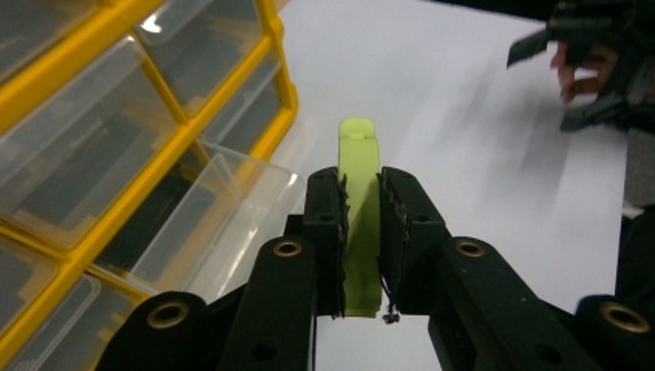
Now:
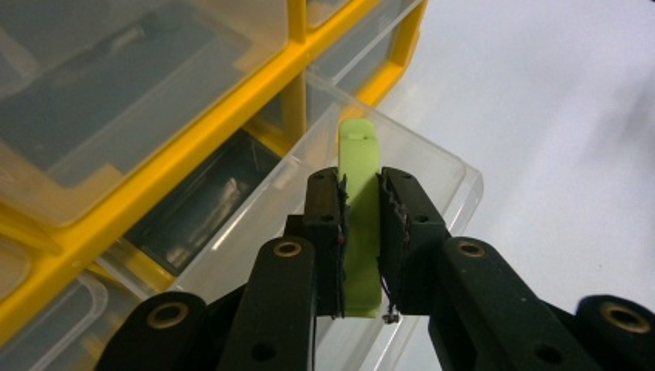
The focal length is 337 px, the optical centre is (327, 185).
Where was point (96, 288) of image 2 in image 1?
[93, 280]
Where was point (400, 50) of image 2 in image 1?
[285, 99]
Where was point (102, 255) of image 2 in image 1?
[93, 262]
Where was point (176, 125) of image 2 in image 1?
[120, 188]
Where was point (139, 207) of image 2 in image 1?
[108, 234]
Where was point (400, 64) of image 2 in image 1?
[290, 107]
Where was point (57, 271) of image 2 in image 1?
[71, 270]
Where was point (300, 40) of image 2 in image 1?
[186, 124]
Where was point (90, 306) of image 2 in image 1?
[90, 290]
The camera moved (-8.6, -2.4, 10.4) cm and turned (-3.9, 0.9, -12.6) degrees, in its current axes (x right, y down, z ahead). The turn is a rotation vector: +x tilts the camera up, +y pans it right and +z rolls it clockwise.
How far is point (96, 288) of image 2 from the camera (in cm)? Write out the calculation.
In image 1: (93, 280)
Lens distortion: small
Corrected for the turn = (93, 280) rotated by (3.9, -0.9, 12.6) degrees = (75, 203)
Shift in y = 203 − 288 = -85 px
Pixels from centre = 203 − 185 = 18 px
Depth = (focal length × move down − pixels from centre × move ahead) ÷ shift = (337 × (-2.4) − 18 × 10.4) ÷ (-85) = (-808.8 − 187.2) ÷ (-85) = -996 ÷ (-85) = 11.7 cm
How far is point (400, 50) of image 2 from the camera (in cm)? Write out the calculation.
In image 1: (285, 99)
Lens distortion: small
Corrected for the turn = (285, 99) rotated by (3.9, -0.9, 12.6) degrees = (302, 66)
Shift in x = 302 − 400 = -98 px
Pixels from centre = 302 − 327 = -25 px
Depth = (focal length × move right − pixels from centre × move ahead) ÷ shift = (337 × (-8.6) − (-25) × 10.4) ÷ (-98) = (-2898.2 − (-260)) ÷ (-98) = -2638.2 ÷ (-98) = 26.9 cm
